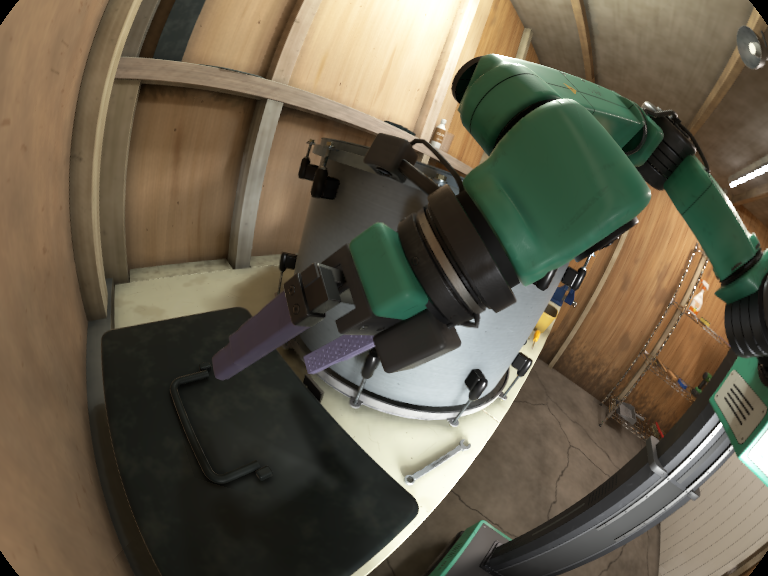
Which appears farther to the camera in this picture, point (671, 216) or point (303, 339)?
point (671, 216)

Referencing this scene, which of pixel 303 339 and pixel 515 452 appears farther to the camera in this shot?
pixel 515 452

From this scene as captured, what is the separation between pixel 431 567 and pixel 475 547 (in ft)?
0.572

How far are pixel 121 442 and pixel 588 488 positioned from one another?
6.746 ft

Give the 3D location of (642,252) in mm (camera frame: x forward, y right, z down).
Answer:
(1636, 2175, -299)

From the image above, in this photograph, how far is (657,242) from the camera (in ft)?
5.005

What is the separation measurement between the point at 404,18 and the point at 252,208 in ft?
2.601

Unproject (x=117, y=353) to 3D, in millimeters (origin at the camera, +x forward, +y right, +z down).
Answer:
(188, -271, 67)

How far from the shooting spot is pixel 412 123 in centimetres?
92.6

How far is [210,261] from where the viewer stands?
657 mm

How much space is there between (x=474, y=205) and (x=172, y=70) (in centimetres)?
60.9

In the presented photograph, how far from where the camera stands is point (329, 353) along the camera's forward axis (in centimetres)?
22.9

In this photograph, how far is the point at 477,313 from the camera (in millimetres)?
131

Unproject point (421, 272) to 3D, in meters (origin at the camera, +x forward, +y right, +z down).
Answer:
(0.118, 0.016, -0.007)

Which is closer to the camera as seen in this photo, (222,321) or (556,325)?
(222,321)

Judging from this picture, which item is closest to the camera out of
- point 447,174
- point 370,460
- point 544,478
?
point 370,460

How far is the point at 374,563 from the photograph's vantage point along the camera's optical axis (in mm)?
205

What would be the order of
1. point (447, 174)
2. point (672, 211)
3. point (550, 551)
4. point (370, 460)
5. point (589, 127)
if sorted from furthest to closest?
point (672, 211) > point (550, 551) > point (447, 174) > point (370, 460) > point (589, 127)

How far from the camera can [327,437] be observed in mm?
218

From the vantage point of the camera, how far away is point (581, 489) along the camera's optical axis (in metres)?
1.066

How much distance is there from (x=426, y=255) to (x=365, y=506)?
191 millimetres

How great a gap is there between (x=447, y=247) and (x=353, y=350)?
13.3 cm

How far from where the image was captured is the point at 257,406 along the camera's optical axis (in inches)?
8.66
